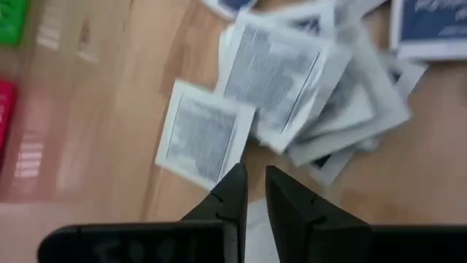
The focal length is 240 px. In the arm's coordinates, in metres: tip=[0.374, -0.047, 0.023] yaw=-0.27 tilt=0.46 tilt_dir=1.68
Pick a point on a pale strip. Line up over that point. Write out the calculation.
Pale strip: pixel (255, 223)
Where the gripper would land: (260, 172)
Gap right in the picture ≈ -0.003 m
Gap up in the picture ≈ -0.025 m
Picture right, in the arm's axes = (cos(yaw), sin(yaw)) = (cos(-0.27), sin(-0.27)) = (0.964, -0.267)
Picture up, in the arm's axes = (-sin(yaw), cos(yaw)) = (0.267, 0.964)
Move = gap right × picture right + gap up × picture up = -0.003 × (0.964, -0.267) + (-0.025) × (0.267, 0.964) = (-0.010, -0.023) m
New position = tip + move = (0.374, -0.047) + (-0.010, -0.023) = (0.364, -0.070) m
Length of the move = √((-0.010)² + (-0.023)²) = 0.025 m
Lined up before the move (within 0.02 m)? 0.025 ≥ 0.02, so no
